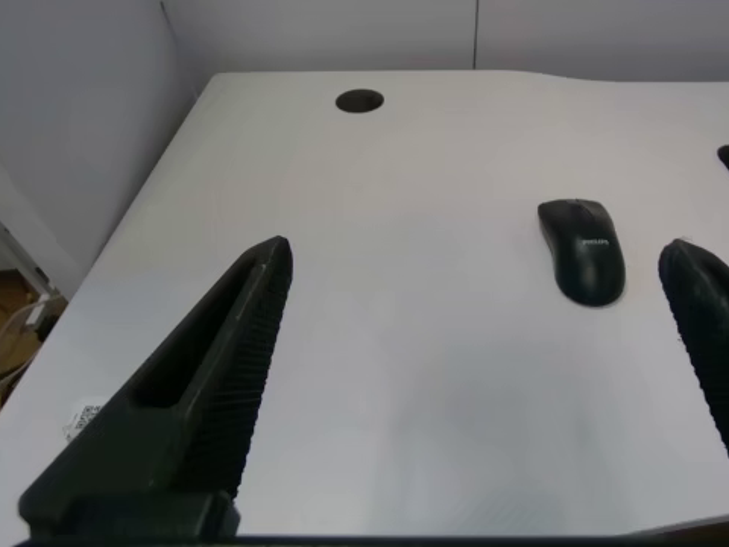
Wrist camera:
### Ignore everything else; how wide is the mouse at pixel [574, 219]?
About 5.2 centimeters

### Find the depth of the mouse at pixel [574, 219].
About 40.4 centimeters

